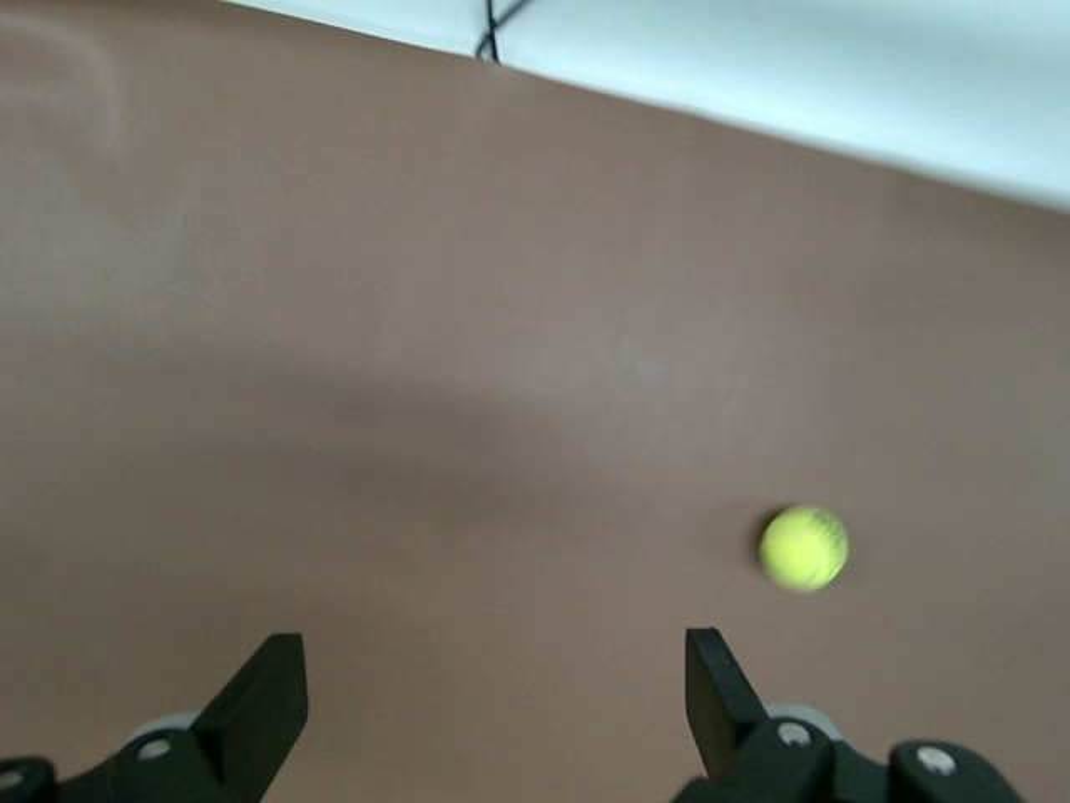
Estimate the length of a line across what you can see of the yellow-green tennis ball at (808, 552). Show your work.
Physical size ≈ 6.5 cm
Endpoints: (775, 519), (833, 576)
Apparent size = √((833 − 775)² + (576 − 519)²) = 81 px
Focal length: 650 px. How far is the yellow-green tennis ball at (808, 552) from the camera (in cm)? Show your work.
Distance = focal length × physical size / apparent size = 650 × 6.5 / 81 = 52.2 cm
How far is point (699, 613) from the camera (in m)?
0.597
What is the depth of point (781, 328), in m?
0.589
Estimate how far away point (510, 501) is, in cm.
59.5
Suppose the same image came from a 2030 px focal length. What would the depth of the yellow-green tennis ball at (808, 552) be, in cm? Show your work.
Distance = focal length × physical size / apparent size = 2030 × 6.5 / 81 = 162.9 cm
